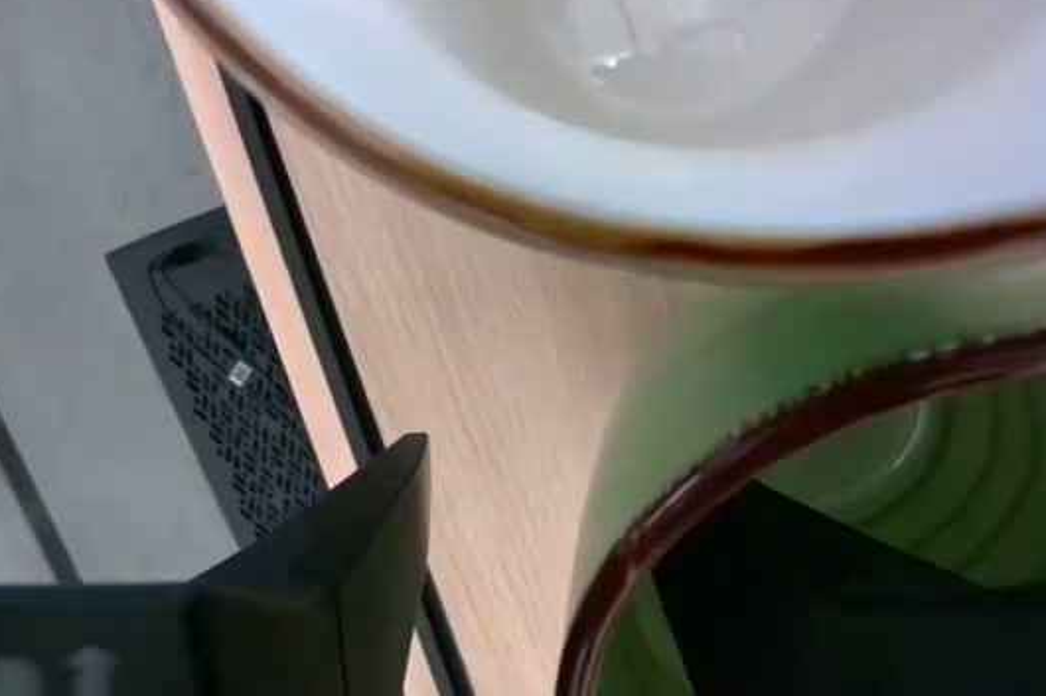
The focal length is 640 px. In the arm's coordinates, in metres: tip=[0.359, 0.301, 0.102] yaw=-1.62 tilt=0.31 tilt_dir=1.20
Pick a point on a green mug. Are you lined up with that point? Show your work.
Green mug: at (928, 448)
Going straight down, the gripper lands at: (583, 351)
Error right in the picture: about 0.083 m
Error up in the picture: about -0.017 m
Picture right, in the arm's axes = (cos(yaw), sin(yaw)) = (cos(-1.62), sin(-1.62)) = (-0.049, -0.999)
Picture up, in the arm's axes = (-sin(yaw), cos(yaw)) = (0.999, -0.049)
Move = error right * picture right + error up * picture up = 0.083 * (-0.049, -0.999) + (-0.017) * (0.999, -0.049) = (-0.021, -0.082) m
Target = tip + move = (0.359, 0.301) + (-0.021, -0.082) = (0.338, 0.219) m
Length of the move = sqrt((-0.021)^2 + (-0.082)^2) = 0.085 m
Lined up (within 0.02 m)? 0.085 >= 0.02, so no
